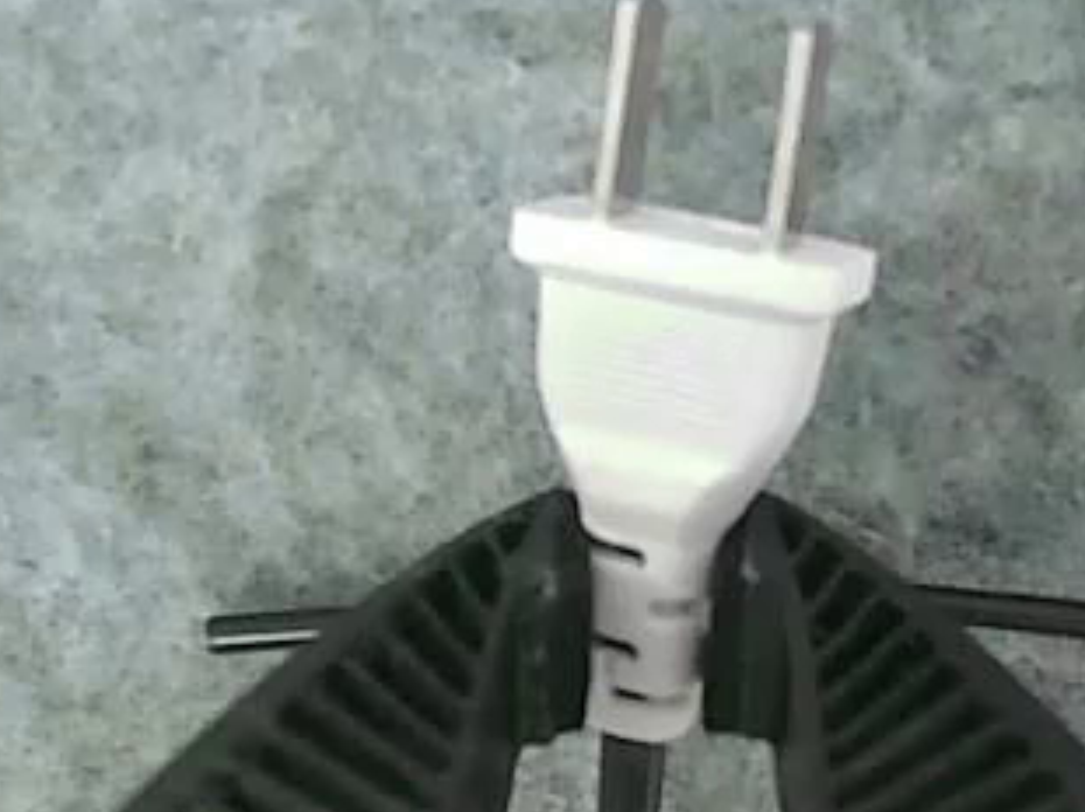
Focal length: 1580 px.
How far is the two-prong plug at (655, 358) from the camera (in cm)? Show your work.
True size ≈ 2.1 cm
Opposite edges: (538, 311), (807, 420)
Size in pixels = √((807 − 538)² + (420 − 311)²) = 290 px
Distance = focal length × true size ÷ size in pixels = 1580 × 2.1 ÷ 290 = 11.4 cm
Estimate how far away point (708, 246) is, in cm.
10.9
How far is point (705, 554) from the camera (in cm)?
12.0
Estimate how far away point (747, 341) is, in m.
0.111
